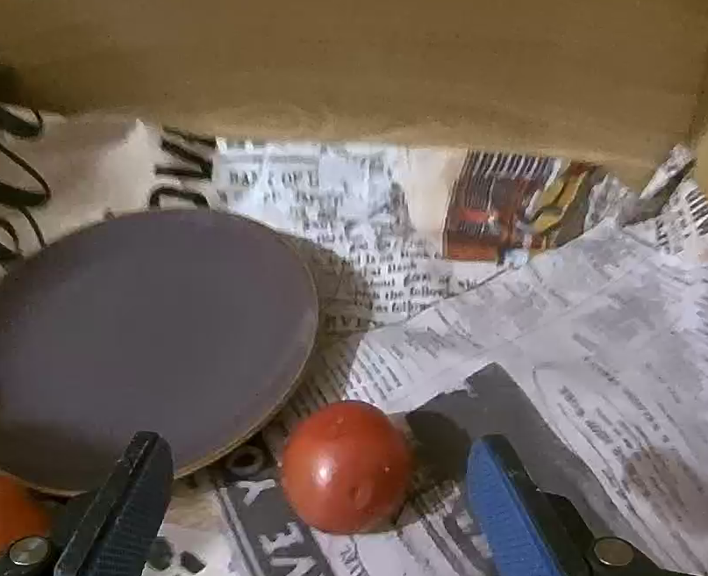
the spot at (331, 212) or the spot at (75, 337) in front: The spot at (75, 337)
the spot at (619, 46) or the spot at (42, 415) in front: The spot at (42, 415)
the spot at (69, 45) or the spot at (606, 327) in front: The spot at (606, 327)
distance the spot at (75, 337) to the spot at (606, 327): 29 centimetres
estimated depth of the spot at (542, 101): 32 centimetres
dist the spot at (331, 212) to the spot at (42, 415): 22 centimetres
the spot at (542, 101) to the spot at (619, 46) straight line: 6 centimetres
